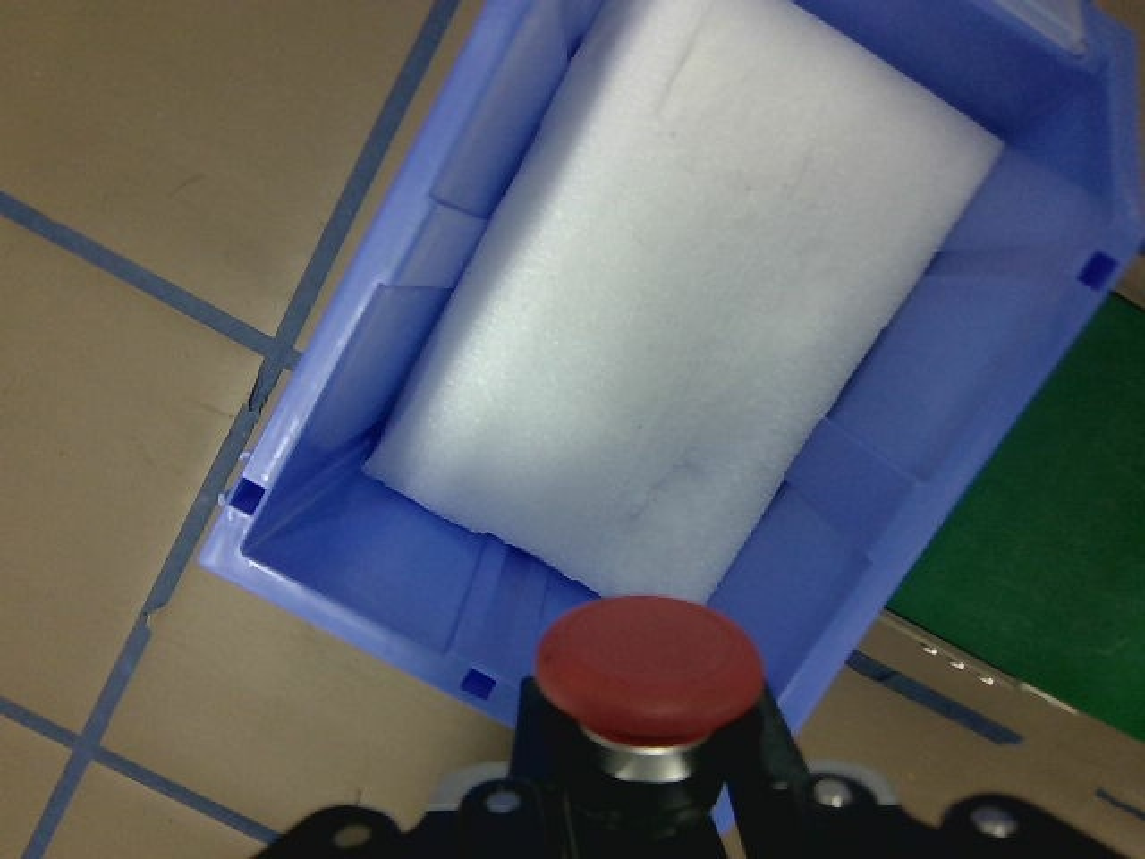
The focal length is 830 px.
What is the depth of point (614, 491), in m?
0.342
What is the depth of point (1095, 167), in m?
0.253
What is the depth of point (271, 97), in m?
0.392
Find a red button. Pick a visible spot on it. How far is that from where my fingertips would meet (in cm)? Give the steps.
Where the fingertips would meet: at (641, 730), depth ≈ 16.0 cm
Red button: at (646, 670), depth ≈ 14.9 cm
Forward = object depth - fingertip depth = 14.9 - 16.0 = -1.1 cm
Right of the fingertips ≈ 0.0 cm
Down from the fingertips ≈ -1.5 cm
Distance = √(forward² + right² + down²) = √((-1.1)² + 0.0² + (-1.5)²) = 1.9 cm
